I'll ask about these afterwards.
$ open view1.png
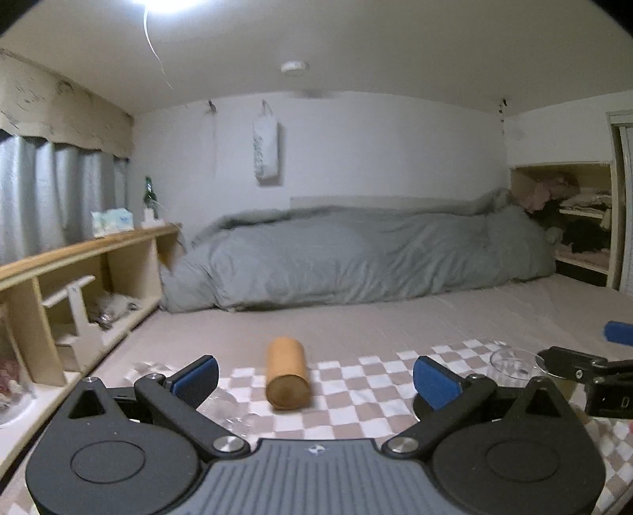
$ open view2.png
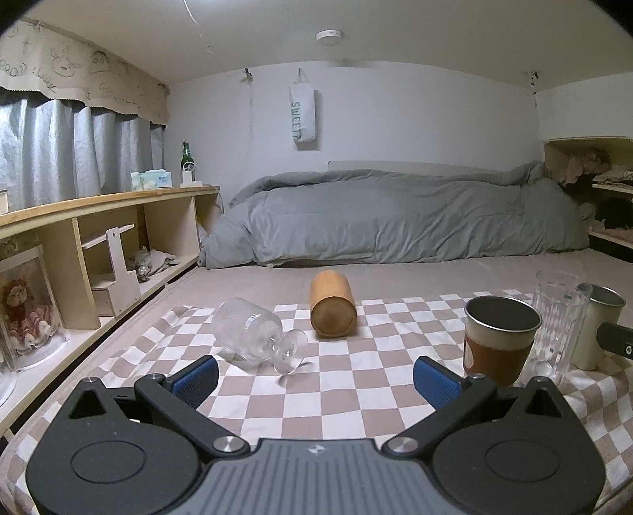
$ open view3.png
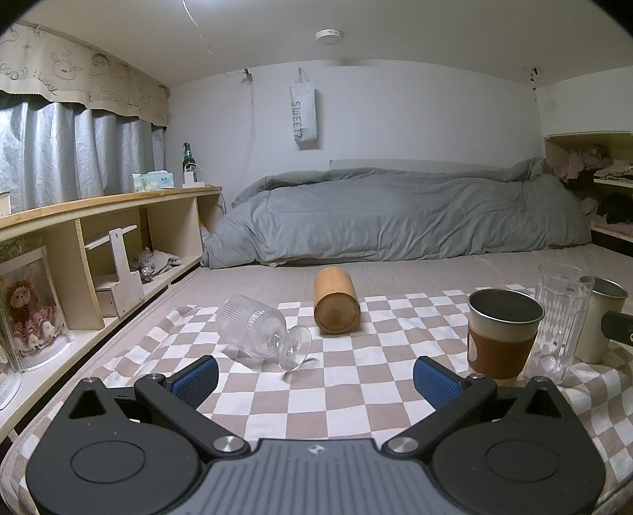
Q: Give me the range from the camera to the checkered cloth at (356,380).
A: 32.7cm.
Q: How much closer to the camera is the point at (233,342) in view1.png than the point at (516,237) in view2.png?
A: 25.4cm.
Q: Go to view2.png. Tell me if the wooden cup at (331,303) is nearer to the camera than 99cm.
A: Yep.
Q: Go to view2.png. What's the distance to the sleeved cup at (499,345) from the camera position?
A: 23.0cm.
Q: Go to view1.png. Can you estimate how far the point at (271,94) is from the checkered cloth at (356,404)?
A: 145.0cm.
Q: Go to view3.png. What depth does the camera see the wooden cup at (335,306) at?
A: 42.7cm.
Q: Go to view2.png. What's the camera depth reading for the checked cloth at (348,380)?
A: 33.7cm.
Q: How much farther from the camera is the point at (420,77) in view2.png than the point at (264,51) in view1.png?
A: 36.3cm.
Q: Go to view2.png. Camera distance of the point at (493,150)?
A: 133.0cm.
